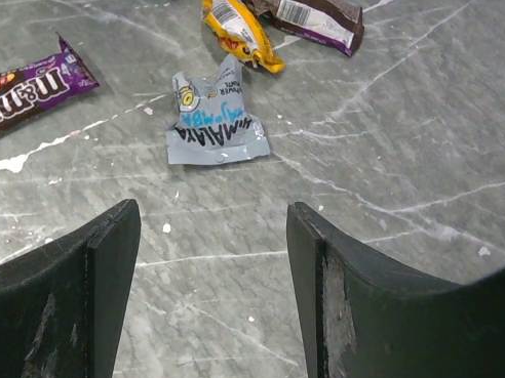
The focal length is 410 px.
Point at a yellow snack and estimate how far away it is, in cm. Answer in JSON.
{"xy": [242, 37], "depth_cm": 36.6}
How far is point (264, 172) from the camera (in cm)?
35.6
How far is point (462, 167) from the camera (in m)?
0.365
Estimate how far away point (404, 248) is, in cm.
33.5
